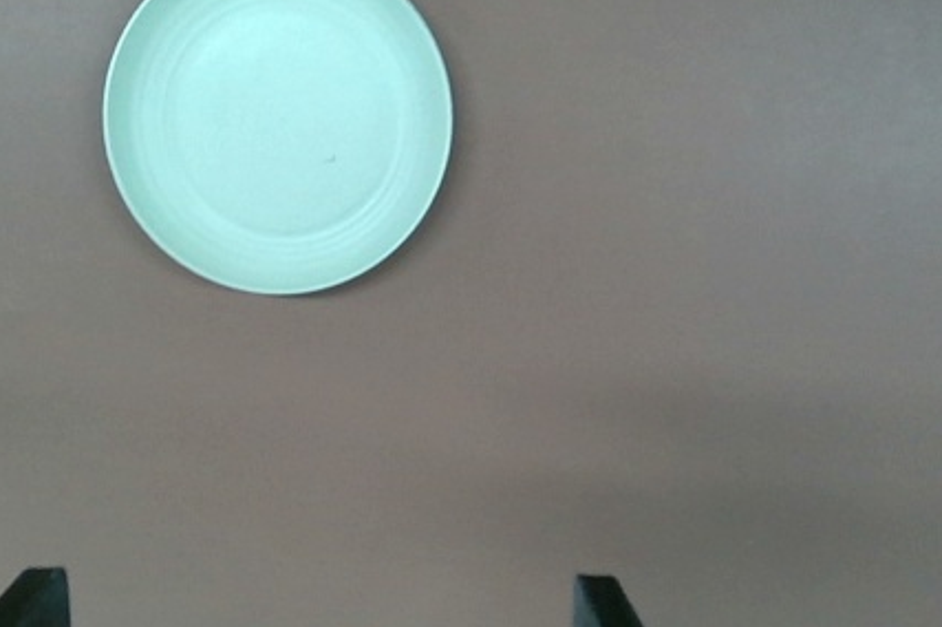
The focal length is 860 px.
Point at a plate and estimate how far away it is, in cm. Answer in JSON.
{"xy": [279, 100], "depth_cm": 57.0}
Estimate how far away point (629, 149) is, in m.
0.57
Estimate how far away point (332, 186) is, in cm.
57.7
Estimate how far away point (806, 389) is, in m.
0.59
